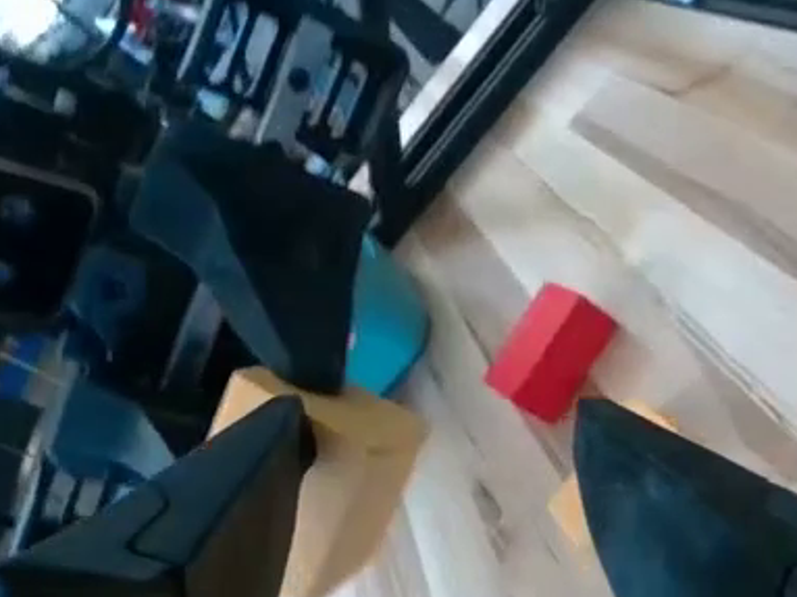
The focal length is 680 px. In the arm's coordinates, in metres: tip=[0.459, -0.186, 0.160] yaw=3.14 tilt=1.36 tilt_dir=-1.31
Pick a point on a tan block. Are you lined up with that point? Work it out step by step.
Tan block: at (336, 479)
Spot straight below the gripper: below the image
Gap right in the image ≈ -0.020 m
Gap up in the image ≈ -0.002 m
Image right, in the arm's axes = (cos(yaw), sin(yaw)) = (cos(3.14), sin(3.14)) = (-1.000, 0.002)
Image up, in the arm's axes = (-sin(yaw), cos(yaw)) = (-0.002, -1.000)
Move = gap right * image right + gap up * image up = -0.020 * (-1.000, 0.002) + (-0.002) * (-0.002, -1.000) = (0.020, 0.002) m
New position = tip + move = (0.459, -0.186) + (0.020, 0.002) = (0.479, -0.184) m
Length of the move = sqrt(0.020^2 + 0.002^2) = 0.02010 m
Lined up (within 0.02 m)? 0.02010 >= 0.02, so no
